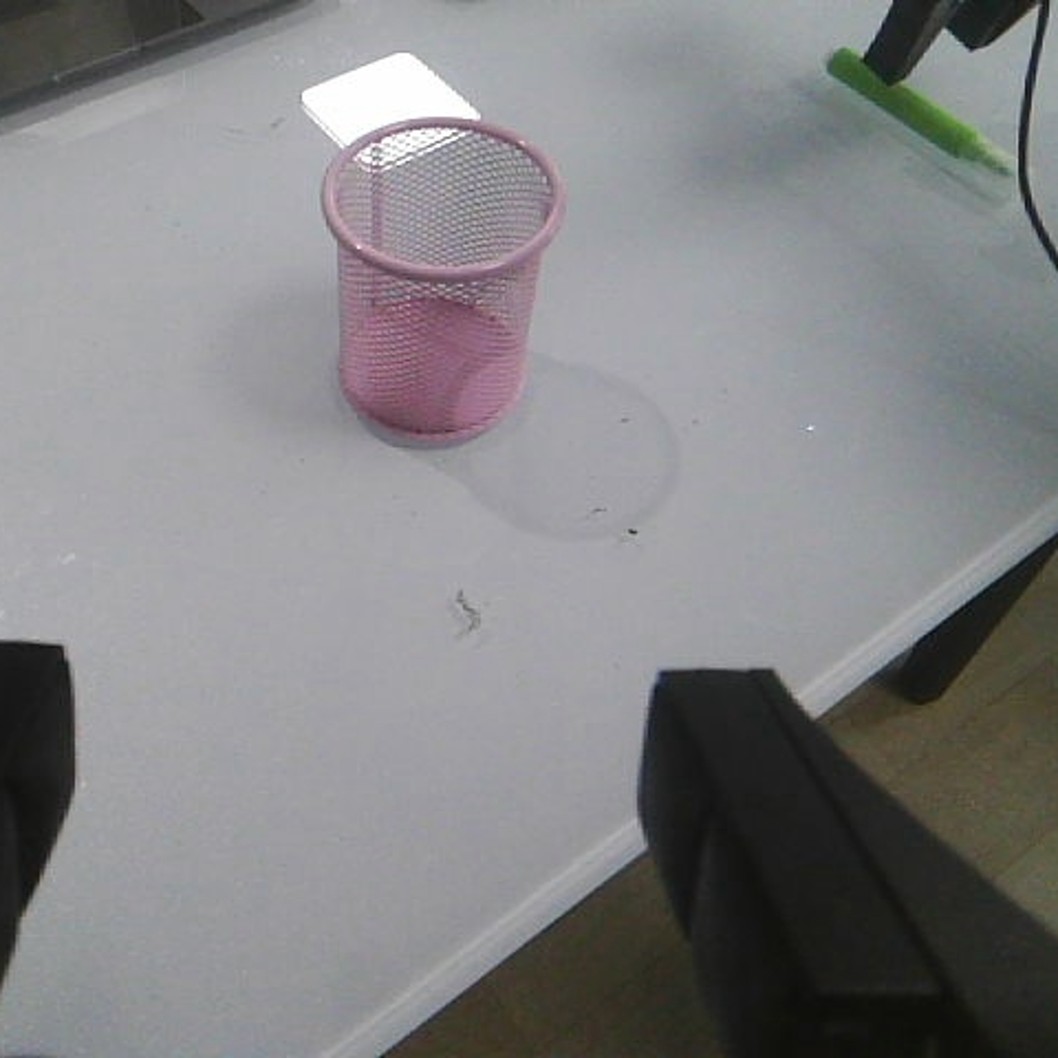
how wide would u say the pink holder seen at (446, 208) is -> About 7.3 centimeters
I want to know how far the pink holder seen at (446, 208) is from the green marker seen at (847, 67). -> About 29.6 centimeters
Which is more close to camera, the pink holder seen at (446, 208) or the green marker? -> The pink holder
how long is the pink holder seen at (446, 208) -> About 12.7 centimeters
